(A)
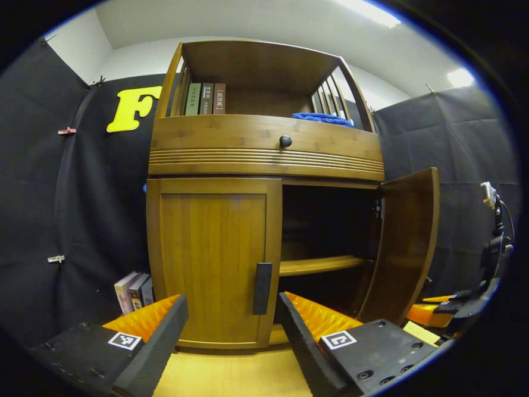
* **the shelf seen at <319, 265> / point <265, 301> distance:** 6.7 inches.
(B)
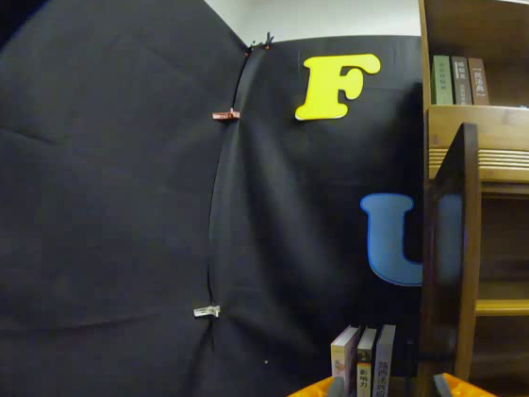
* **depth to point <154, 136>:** 30.7 inches.
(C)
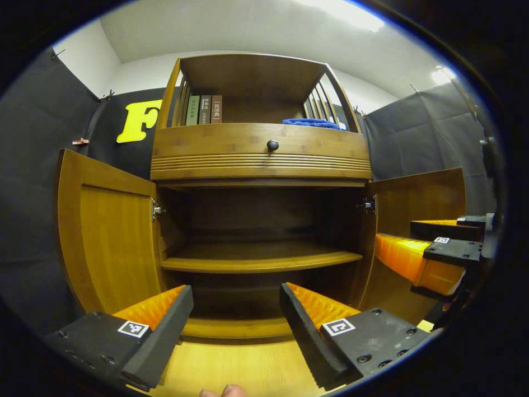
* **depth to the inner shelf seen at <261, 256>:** 19.0 inches.
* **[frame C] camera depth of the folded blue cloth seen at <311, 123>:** 19.8 inches.
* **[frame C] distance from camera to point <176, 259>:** 16.7 inches.
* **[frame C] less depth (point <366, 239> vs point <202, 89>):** Point <366, 239>.
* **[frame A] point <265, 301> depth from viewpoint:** 13.8 inches.
